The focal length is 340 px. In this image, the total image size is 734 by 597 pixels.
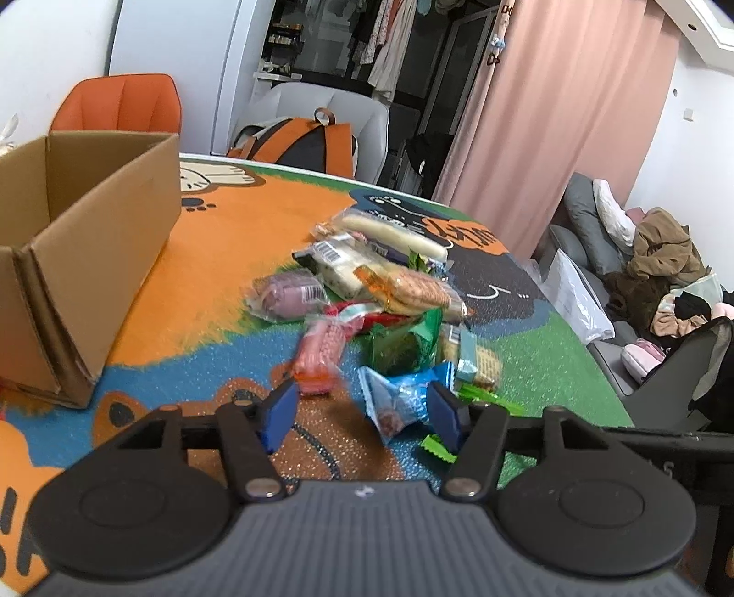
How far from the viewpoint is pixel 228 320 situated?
0.225m

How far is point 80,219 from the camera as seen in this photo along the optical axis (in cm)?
10.9

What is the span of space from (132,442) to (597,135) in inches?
94.04

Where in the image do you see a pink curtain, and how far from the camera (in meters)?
(564, 115), 1.456 meters

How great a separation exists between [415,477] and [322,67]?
3.452m

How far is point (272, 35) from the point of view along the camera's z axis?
225.9 centimetres

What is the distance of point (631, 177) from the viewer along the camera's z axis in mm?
1764

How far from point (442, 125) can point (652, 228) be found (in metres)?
1.897

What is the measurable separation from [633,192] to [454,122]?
1.484m

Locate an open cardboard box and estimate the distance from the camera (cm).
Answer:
(82, 239), 11.3 cm

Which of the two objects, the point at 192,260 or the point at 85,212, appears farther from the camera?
the point at 192,260

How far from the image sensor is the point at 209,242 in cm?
29.8

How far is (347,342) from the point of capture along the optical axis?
0.240 metres

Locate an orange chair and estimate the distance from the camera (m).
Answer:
[119,105], 0.762 m

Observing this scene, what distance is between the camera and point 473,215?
1771 mm

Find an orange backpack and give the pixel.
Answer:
[298,138]

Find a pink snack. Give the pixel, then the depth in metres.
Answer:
(319, 353), 0.194 metres

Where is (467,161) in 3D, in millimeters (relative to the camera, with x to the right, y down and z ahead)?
(524, -730, 1564)

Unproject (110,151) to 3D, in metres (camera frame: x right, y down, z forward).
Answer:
(-0.222, -0.136, 0.216)

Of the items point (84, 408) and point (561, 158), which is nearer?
point (84, 408)

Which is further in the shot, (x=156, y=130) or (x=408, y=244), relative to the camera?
(x=156, y=130)

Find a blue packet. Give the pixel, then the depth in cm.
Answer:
(397, 404), 17.3 cm

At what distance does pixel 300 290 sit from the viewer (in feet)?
0.764
